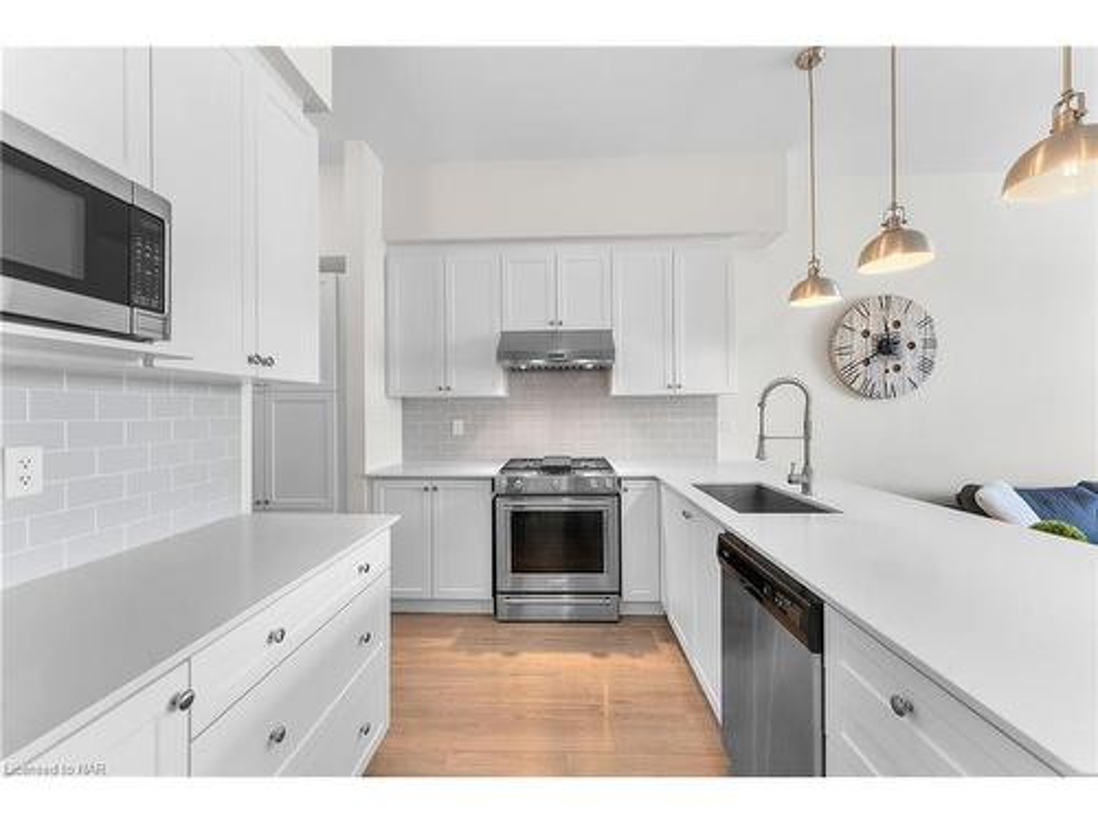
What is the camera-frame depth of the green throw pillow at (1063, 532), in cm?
188.3
